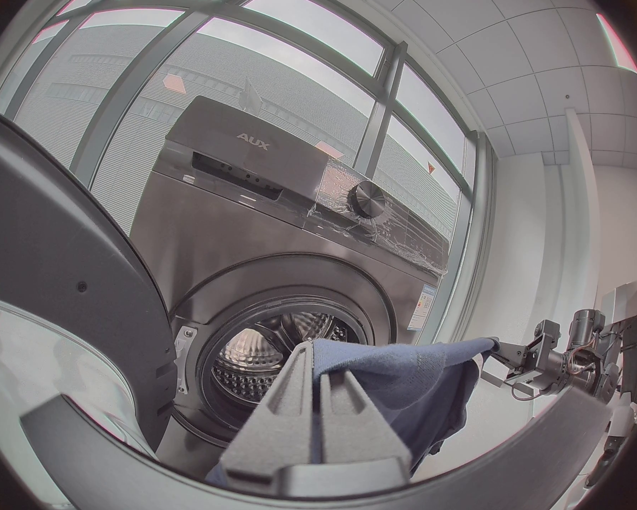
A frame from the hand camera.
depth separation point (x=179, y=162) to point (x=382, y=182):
105.9 centimetres.
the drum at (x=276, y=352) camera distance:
59.7 centimetres.
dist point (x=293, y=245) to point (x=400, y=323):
29.3 centimetres.
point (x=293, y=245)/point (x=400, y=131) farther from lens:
Point (x=400, y=131).
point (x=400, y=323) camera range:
37.2 centimetres.
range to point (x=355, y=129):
115.6 centimetres.
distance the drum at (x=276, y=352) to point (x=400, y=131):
172.3 centimetres.
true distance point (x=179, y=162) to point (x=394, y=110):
163.2 centimetres.
